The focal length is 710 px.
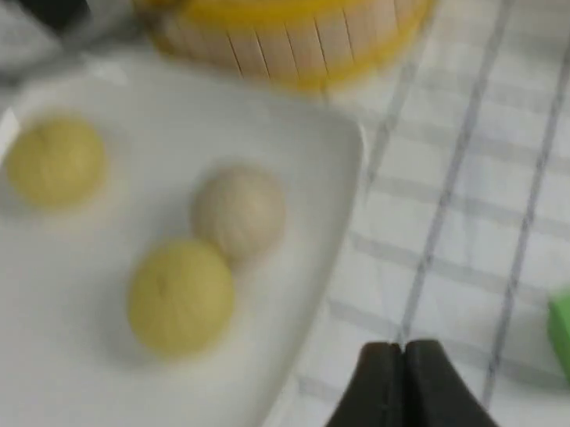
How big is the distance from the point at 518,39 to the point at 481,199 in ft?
0.42

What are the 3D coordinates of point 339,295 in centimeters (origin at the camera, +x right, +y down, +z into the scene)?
(3.0, 4.5, 38.4)

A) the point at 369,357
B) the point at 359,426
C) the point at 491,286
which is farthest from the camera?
the point at 491,286

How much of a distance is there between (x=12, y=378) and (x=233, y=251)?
13.3 centimetres

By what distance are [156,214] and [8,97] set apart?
169 mm

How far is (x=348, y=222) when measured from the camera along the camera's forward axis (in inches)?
14.95

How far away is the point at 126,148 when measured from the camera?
1.517 ft

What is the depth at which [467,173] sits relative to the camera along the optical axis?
1.335 feet

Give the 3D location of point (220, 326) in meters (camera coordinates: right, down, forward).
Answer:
(-0.032, 0.057, 0.365)

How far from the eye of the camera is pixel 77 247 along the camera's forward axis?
1.412ft

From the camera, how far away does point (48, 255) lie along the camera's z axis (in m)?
0.43

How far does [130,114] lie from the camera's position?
47.6 cm

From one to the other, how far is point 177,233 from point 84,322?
0.07 m

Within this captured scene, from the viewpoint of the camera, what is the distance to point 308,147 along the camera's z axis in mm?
429

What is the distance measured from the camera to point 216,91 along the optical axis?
0.46 m

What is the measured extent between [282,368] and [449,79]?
8.51 inches

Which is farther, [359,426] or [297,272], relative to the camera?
[297,272]

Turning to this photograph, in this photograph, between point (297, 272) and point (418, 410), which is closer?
point (418, 410)

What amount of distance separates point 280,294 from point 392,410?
0.973 feet

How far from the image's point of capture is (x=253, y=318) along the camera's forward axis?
15.00 inches

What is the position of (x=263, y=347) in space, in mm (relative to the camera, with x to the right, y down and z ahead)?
(-11, 69, 370)

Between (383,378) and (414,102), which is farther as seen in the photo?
(414,102)

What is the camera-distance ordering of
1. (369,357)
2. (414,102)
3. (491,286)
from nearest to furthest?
1. (369,357)
2. (491,286)
3. (414,102)
